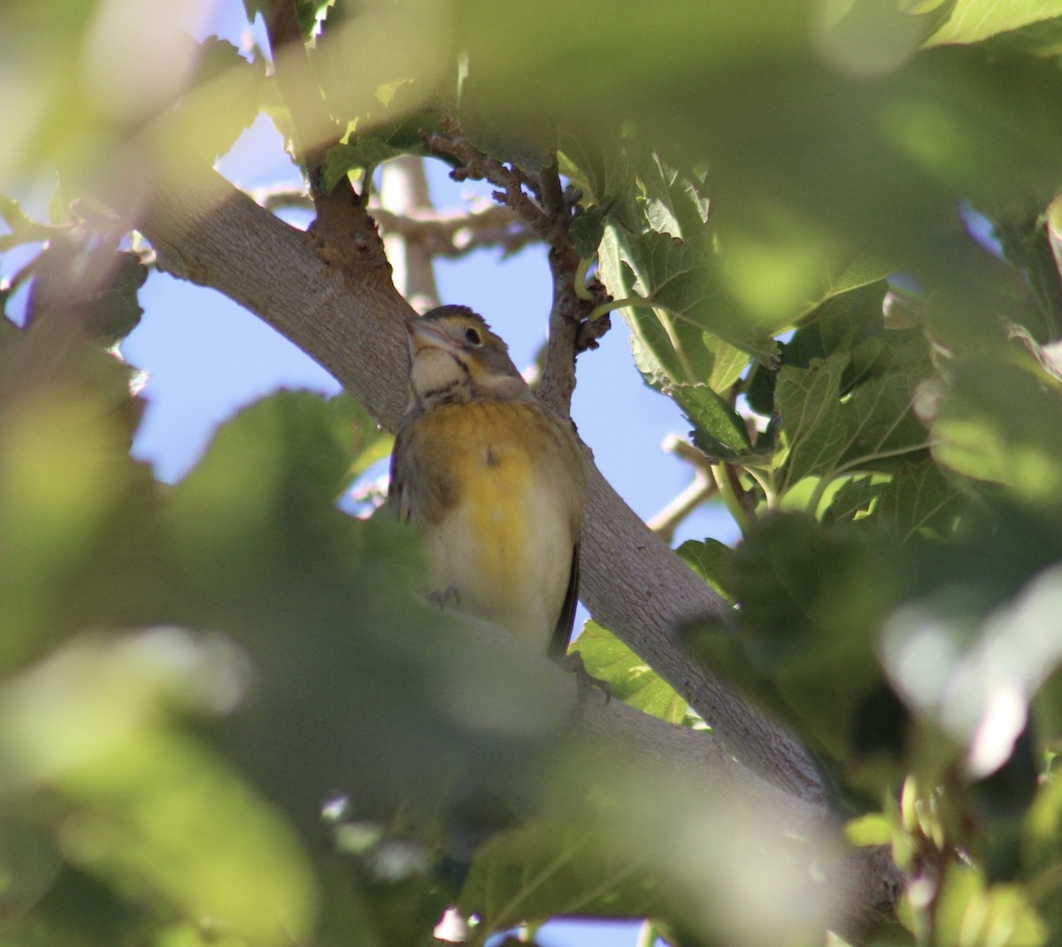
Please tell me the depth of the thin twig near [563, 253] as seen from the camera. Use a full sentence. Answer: From where the picture was taken, the thin twig near [563, 253] is about 57.5 centimetres away.
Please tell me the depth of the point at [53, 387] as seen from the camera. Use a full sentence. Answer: From where the picture was taken, the point at [53, 387] is about 24.7 centimetres away.
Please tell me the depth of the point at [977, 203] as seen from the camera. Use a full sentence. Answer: From where the picture was taken, the point at [977, 203] is about 23.9 centimetres away.
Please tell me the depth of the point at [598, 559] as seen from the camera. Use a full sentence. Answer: From where the picture was taken, the point at [598, 559] is about 54.5 centimetres away.
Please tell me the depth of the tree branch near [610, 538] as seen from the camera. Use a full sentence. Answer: From where the picture was taken, the tree branch near [610, 538] is about 54.9 centimetres away.
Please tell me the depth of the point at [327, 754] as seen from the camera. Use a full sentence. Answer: From where the picture was taken, the point at [327, 754] is about 24.4 centimetres away.
